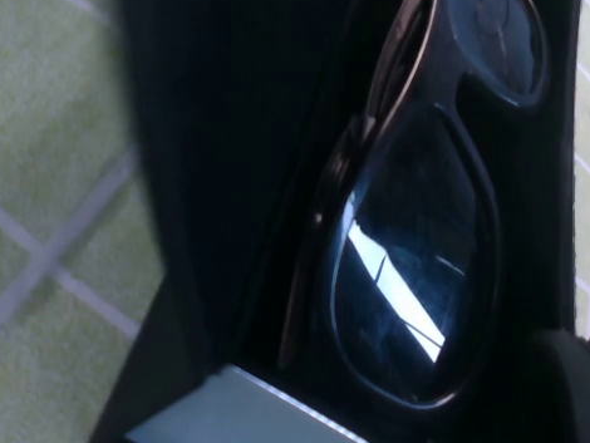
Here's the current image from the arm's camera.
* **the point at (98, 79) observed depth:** 14cm
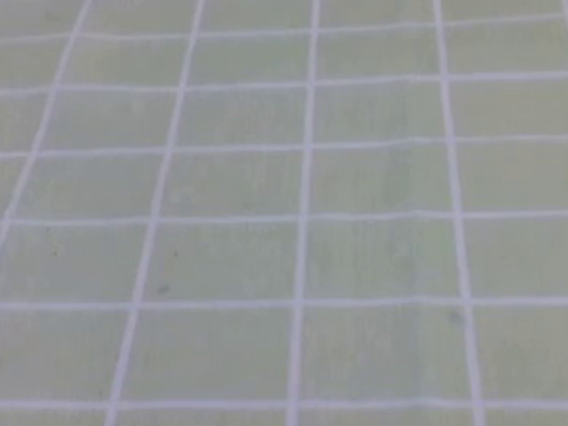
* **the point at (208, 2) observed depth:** 48cm
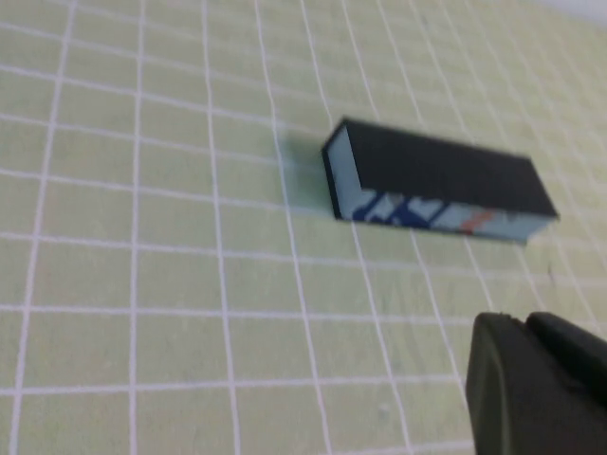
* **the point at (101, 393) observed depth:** 25cm
